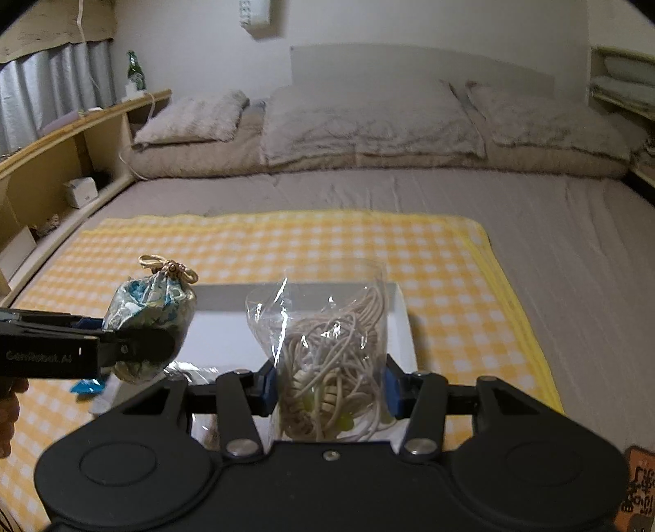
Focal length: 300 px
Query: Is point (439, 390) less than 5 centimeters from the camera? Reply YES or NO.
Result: NO
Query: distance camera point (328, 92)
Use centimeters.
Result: 90.1
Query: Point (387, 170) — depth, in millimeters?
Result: 847
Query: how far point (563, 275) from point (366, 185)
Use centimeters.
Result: 52.3
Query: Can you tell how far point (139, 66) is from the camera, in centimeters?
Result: 89.8
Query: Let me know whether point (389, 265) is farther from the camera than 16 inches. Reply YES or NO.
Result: YES
